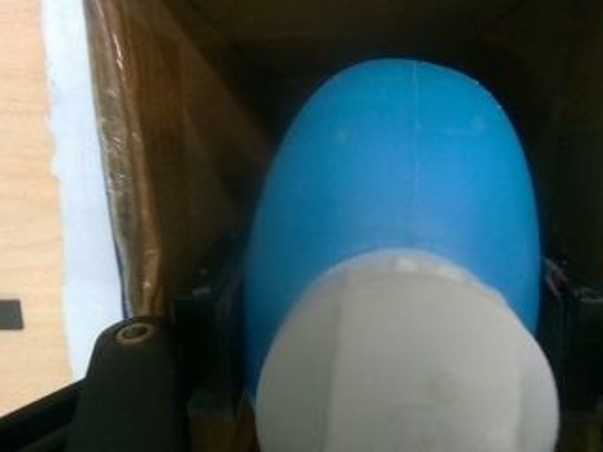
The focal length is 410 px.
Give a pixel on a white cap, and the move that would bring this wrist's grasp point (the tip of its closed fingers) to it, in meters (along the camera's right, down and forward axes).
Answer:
(402, 362), offset (-0.006, 0.010, -0.061)

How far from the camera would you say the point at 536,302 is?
0.075 m

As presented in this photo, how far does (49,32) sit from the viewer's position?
24.8 cm

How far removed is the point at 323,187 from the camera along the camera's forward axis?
7.4cm

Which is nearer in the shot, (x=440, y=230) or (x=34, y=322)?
(x=440, y=230)

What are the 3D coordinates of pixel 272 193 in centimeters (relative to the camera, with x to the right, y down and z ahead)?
(-0.6, -0.6, 8.1)

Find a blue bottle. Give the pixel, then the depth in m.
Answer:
[398,189], 0.070 m

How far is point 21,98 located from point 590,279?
12.22 inches

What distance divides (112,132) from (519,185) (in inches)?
2.98

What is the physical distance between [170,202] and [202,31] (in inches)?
1.54

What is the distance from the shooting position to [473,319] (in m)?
0.053

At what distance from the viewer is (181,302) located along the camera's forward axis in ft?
0.231

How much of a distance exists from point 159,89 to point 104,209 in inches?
7.67

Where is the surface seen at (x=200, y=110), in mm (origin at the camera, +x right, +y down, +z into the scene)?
(-24, -28, 100)

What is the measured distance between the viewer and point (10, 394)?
0.303m

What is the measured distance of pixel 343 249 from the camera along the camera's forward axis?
2.73 inches

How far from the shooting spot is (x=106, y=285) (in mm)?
271

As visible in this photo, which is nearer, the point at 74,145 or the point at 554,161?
the point at 554,161

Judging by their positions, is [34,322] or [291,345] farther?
[34,322]
